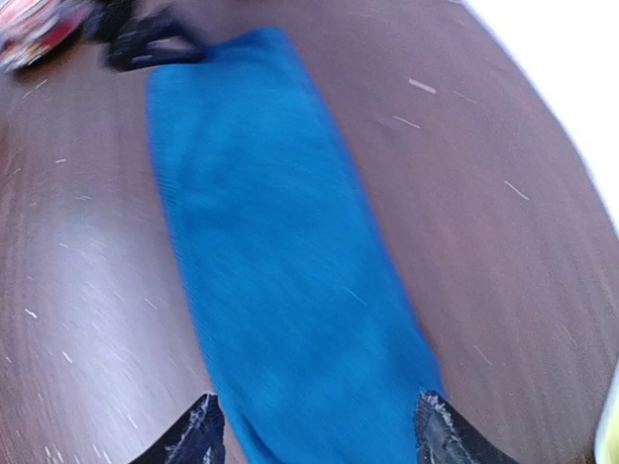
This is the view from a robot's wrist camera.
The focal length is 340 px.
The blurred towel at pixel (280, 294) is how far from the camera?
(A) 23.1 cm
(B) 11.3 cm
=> A
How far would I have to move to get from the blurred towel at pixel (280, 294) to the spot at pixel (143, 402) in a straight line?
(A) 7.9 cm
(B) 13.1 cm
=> B
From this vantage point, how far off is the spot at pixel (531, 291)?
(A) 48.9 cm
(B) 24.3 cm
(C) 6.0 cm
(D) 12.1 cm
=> B
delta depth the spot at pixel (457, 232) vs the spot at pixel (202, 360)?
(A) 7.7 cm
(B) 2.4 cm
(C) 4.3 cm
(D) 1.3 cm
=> C
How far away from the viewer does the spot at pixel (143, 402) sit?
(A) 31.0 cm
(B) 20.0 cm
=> B
